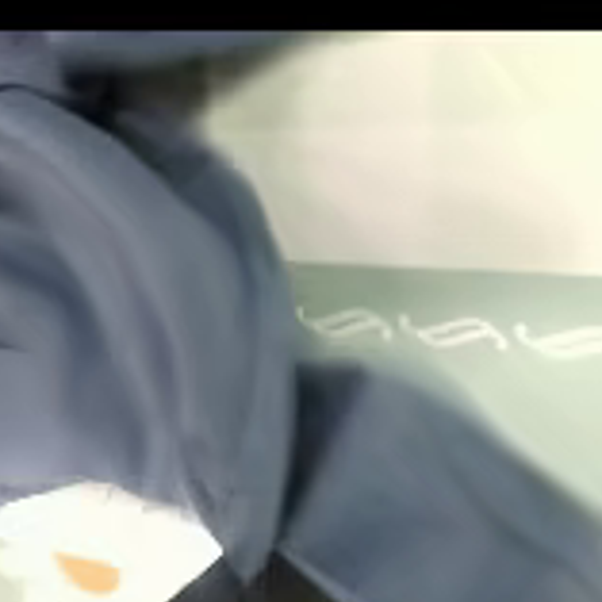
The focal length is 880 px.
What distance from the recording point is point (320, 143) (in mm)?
287

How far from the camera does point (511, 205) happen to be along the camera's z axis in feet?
0.876

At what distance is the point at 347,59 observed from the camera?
27.6 cm

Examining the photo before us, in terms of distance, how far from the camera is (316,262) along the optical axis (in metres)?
0.299

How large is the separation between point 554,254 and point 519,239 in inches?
0.43

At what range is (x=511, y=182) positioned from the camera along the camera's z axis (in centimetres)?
26.5

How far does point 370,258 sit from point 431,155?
3.8 cm

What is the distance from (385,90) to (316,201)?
0.041m

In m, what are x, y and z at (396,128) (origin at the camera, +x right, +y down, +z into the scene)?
(0.029, -0.052, 0.275)

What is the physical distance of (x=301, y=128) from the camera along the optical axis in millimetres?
288

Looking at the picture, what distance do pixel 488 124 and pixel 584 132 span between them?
0.026 metres

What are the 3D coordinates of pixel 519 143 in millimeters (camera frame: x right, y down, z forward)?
(62, -44, 262)

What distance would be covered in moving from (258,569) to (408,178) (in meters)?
0.144

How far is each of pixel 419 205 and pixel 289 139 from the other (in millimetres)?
48

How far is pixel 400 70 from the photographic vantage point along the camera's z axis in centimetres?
27.1

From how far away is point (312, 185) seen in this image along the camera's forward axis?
0.959 ft

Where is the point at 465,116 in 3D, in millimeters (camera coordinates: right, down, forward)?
(47, -53, 266)

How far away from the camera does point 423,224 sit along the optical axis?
0.918 feet
